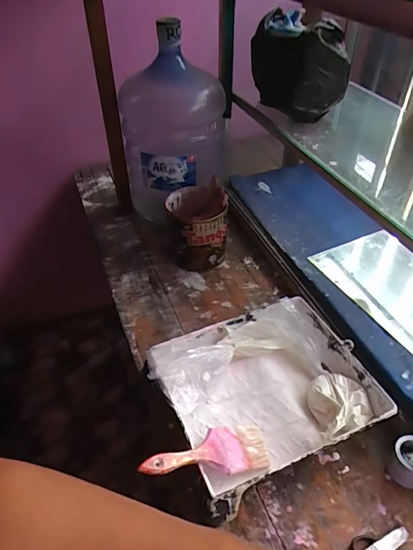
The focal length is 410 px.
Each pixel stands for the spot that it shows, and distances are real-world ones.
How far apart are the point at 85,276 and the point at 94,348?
1.326ft

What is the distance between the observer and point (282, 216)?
3.751 ft

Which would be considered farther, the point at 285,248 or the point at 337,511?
the point at 285,248

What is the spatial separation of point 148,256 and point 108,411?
2.628ft

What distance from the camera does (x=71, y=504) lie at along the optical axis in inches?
13.17

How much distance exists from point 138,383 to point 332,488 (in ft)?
3.571

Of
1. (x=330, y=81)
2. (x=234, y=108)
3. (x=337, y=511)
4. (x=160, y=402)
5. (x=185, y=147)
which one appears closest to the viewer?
(x=337, y=511)

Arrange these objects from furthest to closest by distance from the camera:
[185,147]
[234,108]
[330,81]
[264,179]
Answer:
[264,179] > [234,108] > [185,147] > [330,81]

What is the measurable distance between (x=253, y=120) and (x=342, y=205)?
41.5 cm

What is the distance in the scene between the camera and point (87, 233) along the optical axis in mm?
1384

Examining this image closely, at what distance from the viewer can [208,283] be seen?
1.000m

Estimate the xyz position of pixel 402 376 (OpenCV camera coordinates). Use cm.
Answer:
(35.7, 18.4, 73.6)

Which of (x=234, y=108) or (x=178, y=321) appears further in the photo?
(x=234, y=108)

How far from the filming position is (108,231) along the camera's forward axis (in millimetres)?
1195

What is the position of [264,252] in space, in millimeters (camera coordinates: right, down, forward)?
(150, -57, 1041)

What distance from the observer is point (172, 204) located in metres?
1.032

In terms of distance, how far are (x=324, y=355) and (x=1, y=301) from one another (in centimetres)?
138.6

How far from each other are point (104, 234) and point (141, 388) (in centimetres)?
72.0

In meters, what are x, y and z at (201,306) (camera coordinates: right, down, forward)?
(-0.011, 0.074, 0.944)

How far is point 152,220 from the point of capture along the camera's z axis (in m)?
1.157

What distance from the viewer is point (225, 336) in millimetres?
801

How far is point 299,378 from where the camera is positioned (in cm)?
78.9

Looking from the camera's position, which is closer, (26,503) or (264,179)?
(26,503)
